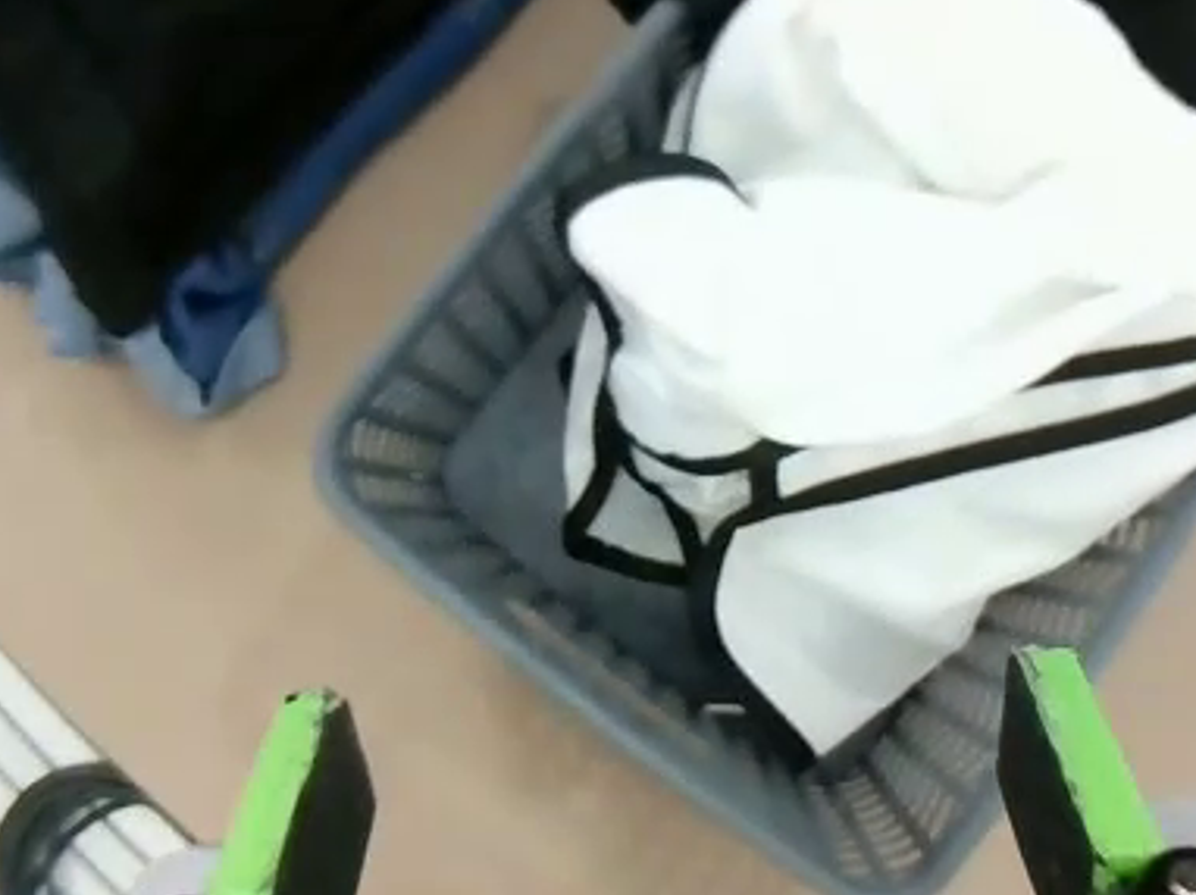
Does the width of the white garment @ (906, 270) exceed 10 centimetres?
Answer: Yes
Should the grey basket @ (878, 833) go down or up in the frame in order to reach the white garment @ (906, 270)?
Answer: Up
